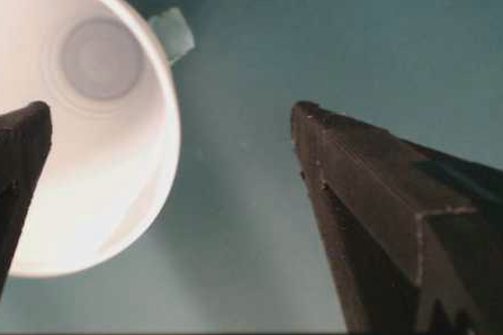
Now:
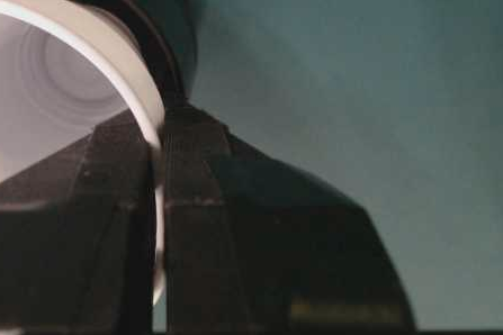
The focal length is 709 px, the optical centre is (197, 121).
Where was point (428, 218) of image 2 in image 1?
out of view
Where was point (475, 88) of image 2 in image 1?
out of view
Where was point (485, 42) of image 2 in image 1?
out of view
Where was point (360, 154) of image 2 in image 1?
out of view
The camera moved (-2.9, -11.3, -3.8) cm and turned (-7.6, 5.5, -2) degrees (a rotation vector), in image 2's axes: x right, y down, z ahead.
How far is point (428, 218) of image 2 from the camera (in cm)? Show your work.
In image 1: out of view, so can't triangulate
Depth by eye: about 25.0 cm
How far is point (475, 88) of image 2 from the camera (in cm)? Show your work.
In image 1: out of view, so can't triangulate
Depth by eye: about 23.0 cm
